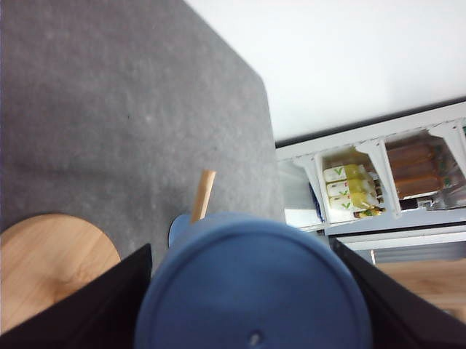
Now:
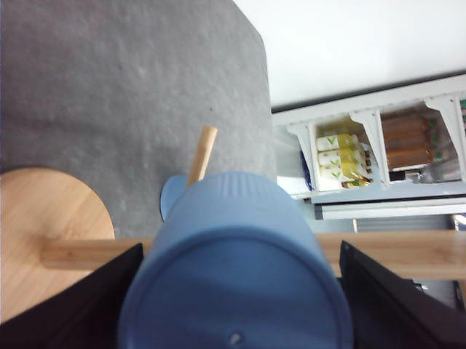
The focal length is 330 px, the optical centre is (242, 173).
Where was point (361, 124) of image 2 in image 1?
[366, 154]
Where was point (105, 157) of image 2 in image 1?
[115, 200]
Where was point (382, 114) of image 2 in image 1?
[387, 144]
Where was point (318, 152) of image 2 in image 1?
[326, 183]
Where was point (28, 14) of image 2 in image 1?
[44, 75]
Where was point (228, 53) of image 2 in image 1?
[230, 95]
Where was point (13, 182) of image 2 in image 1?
[29, 228]
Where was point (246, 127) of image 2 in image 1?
[251, 164]
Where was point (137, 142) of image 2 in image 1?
[145, 185]
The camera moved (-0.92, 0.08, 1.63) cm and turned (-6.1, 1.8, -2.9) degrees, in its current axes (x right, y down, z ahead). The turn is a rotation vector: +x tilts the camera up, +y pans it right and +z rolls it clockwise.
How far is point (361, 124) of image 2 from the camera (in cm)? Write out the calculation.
In image 1: (366, 154)
Lens distortion: small
Without the rotation = (366, 154) rotated by (6.1, -1.8, 2.9) degrees = (357, 125)
Shift in x = 357 - 361 = -4 px, too small to triangulate
Estimated depth ≈ 164.9 cm
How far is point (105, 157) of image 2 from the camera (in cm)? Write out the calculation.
In image 1: (115, 200)
Lens distortion: small
Without the rotation = (115, 200) rotated by (6.1, -1.8, 2.9) degrees = (103, 158)
Shift in x = 103 - 105 = -2 px, too small to triangulate
Estimated depth ≈ 36.7 cm
